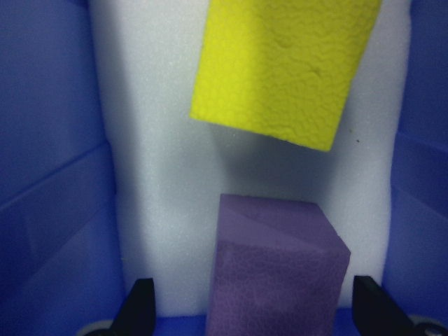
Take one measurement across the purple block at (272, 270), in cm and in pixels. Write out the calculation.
Physical size ≈ 5.9 cm
Edges: (214, 264), (343, 278)
Apparent size = sqrt((343 - 214)^2 + (278 - 264)^2) = 130 px
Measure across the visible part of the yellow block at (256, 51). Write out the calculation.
Physical size ≈ 5.7 cm
Edges: (204, 38), (353, 76)
Apparent size = sqrt((353 - 204)^2 + (76 - 38)^2) = 154 px
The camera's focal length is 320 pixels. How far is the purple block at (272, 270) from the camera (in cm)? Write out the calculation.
Distance from the camera = focal length * physical size / apparent size = 320 * 5.9 / 130 = 14.5 cm
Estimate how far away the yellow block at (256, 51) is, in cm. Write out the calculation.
Distance from the camera = focal length * physical size / apparent size = 320 * 5.7 / 154 = 11.8 cm
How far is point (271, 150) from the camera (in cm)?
19.2
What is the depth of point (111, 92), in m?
0.183
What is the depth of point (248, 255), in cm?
14.5
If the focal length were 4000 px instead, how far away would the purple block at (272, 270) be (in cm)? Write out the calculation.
Distance from the camera = focal length * physical size / apparent size = 4000 * 5.9 / 130 = 181.5 cm
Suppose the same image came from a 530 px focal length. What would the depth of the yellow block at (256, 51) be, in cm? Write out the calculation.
Distance from the camera = focal length * physical size / apparent size = 530 * 5.7 / 154 = 19.6 cm
